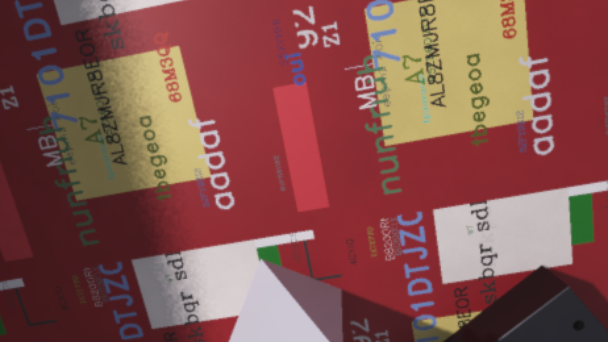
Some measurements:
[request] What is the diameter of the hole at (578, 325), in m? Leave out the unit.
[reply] 0.005
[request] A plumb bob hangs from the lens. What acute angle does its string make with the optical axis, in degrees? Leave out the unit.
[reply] 11
